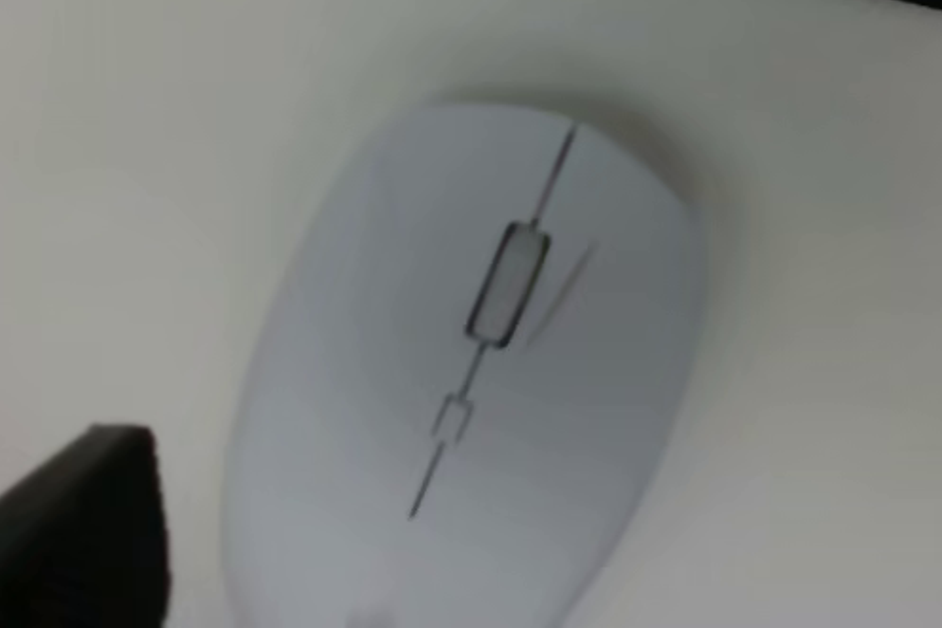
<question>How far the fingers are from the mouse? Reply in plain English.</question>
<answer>Distance from the claw tips to the mouse is estimated at 7 centimetres.</answer>
